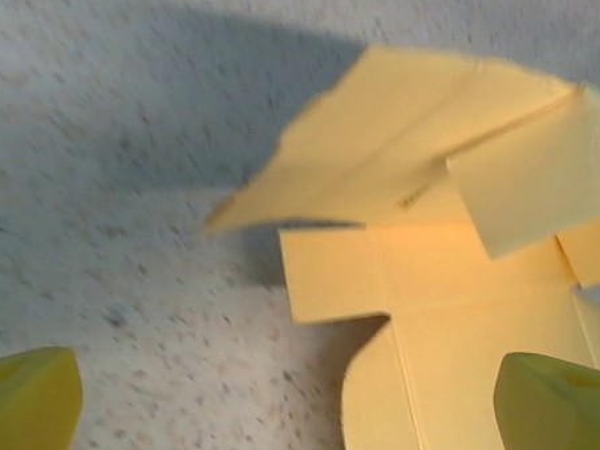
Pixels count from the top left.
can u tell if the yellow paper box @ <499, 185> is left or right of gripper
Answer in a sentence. In this image, the yellow paper box @ <499, 185> sits on the gripper's right.
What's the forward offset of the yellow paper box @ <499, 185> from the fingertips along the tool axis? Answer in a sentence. Only counting the approach direction, the yellow paper box @ <499, 185> is forward of the fingertip plane by 3.0 in.
